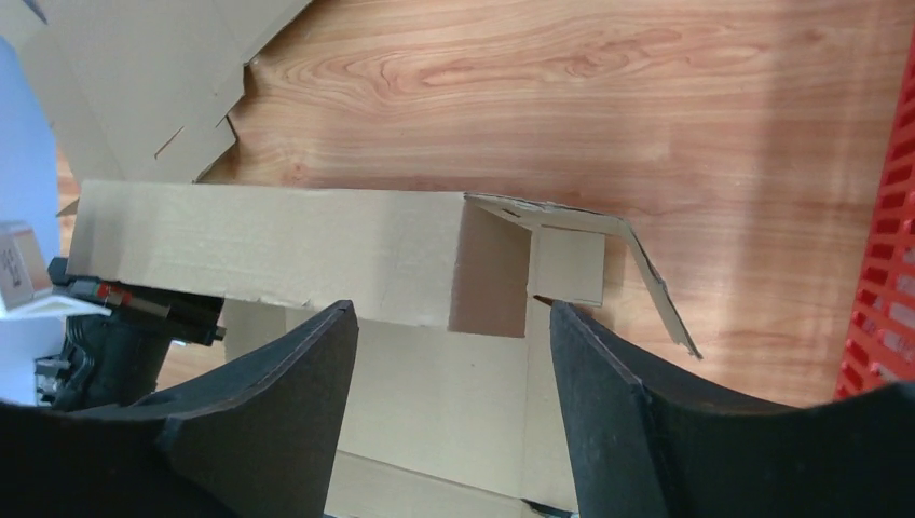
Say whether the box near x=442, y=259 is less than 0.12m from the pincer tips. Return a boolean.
True
